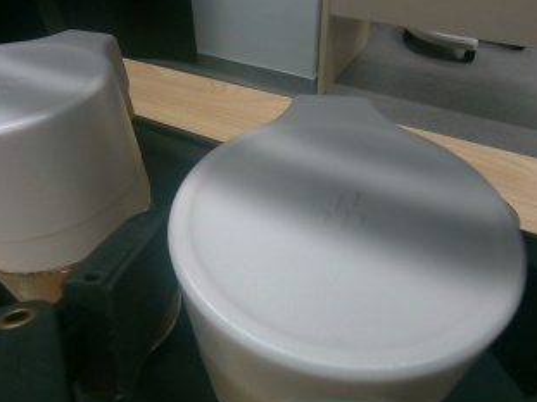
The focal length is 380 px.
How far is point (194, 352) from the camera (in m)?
0.19
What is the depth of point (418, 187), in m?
0.07
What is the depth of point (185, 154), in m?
0.31
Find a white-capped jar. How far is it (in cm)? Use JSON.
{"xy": [344, 256], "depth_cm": 6.4}
